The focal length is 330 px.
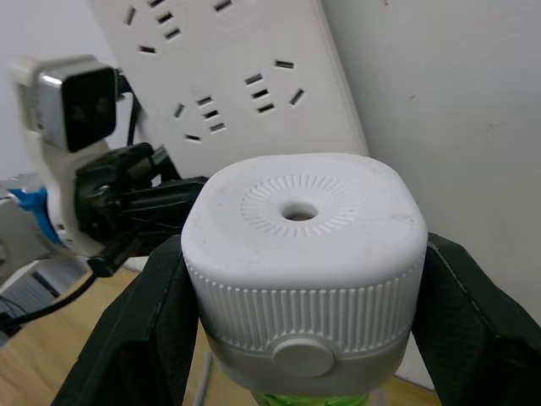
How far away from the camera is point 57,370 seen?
1.544 ft

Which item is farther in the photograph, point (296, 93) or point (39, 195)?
point (39, 195)

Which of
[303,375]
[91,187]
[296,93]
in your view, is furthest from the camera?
[91,187]

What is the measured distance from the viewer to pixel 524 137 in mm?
160

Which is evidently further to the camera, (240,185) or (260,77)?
(260,77)

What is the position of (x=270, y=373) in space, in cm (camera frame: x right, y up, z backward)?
(0.0, -3.9, -7.5)

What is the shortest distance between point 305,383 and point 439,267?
0.040 m

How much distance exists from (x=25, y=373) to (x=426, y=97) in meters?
0.619

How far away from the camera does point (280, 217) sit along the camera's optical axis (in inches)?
3.18

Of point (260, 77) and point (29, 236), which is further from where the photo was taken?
point (29, 236)

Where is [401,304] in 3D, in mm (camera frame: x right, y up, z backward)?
(28, -21, -70)

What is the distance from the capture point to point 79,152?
0.590 feet

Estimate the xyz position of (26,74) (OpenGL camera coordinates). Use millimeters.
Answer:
(-106, 56, -143)

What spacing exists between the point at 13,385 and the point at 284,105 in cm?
58.4

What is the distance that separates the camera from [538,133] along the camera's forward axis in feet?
0.511

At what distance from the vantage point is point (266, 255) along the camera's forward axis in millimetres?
68

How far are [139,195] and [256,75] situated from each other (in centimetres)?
8.8

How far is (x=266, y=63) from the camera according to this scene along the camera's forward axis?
12.4 cm

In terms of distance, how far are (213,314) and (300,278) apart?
23mm

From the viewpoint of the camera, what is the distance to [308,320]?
0.220 ft

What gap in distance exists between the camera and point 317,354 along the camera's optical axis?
0.069 meters

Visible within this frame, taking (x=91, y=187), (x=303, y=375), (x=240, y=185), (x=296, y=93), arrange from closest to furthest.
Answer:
(x=303, y=375) < (x=240, y=185) < (x=296, y=93) < (x=91, y=187)
